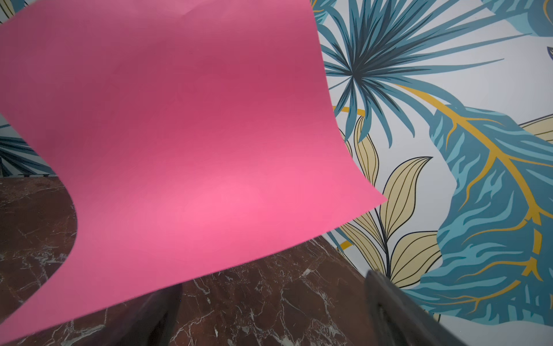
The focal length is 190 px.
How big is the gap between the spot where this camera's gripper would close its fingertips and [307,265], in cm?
46.0

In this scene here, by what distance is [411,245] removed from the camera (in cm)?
49.5

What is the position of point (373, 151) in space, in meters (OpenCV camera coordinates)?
(0.293, -0.050, 0.555)

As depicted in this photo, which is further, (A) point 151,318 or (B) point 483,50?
(B) point 483,50

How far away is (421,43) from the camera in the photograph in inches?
18.85

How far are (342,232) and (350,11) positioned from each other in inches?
25.19

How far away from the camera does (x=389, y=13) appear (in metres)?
0.524

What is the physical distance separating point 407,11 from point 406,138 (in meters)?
0.302

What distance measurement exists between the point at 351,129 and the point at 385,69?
17.1 centimetres

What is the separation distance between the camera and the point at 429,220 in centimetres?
46.9

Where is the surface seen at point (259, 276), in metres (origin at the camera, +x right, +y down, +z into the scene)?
(-0.027, 0.220, 0.429)

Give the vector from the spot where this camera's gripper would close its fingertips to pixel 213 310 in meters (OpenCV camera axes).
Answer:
(-0.102, 0.179, 0.245)

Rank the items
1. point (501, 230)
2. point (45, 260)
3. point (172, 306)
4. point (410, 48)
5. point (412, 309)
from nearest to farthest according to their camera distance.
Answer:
point (412, 309) → point (172, 306) → point (45, 260) → point (501, 230) → point (410, 48)

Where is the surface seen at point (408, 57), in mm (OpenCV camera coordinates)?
(351, -269, 496)

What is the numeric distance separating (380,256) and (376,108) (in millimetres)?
387

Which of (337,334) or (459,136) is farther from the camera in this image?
(459,136)

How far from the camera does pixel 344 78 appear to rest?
61.3 centimetres

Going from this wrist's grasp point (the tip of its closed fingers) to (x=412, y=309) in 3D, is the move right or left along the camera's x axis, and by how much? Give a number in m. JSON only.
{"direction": "right", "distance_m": 0.049}

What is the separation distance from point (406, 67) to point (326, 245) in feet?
1.669

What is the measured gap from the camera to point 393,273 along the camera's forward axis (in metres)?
0.521

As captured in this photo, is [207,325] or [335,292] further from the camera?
[335,292]

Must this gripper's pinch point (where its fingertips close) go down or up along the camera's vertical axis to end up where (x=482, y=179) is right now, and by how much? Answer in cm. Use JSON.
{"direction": "up", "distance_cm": 3.2}

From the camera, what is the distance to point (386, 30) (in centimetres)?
52.9

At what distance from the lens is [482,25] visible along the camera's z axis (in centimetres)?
40.8

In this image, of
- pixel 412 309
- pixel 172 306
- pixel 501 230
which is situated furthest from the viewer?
pixel 501 230

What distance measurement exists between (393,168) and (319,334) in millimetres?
409

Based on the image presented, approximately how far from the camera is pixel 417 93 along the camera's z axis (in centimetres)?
48.6
